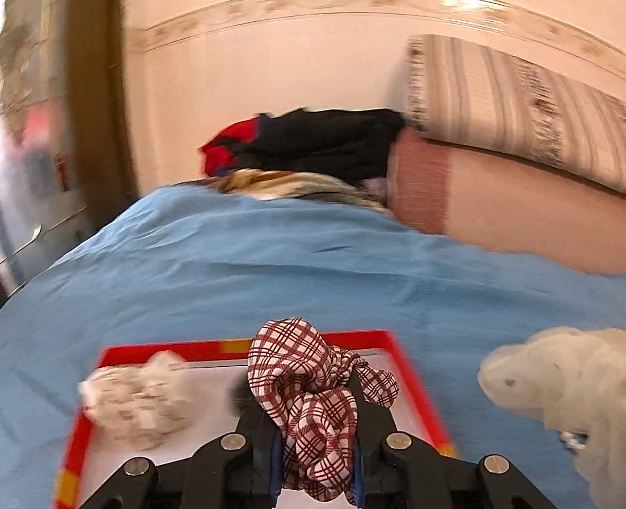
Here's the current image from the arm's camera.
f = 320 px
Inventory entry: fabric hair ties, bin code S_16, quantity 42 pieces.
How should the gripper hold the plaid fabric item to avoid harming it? Grip gently and avoid snagging the fabric.
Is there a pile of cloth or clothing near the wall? Yes, there is a pile of cloth or clothing near the wall.
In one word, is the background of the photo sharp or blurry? Blurry
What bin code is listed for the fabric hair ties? Bin code S_16
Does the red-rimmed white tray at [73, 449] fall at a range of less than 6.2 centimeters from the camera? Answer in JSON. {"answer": false}
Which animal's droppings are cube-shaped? The wombat's
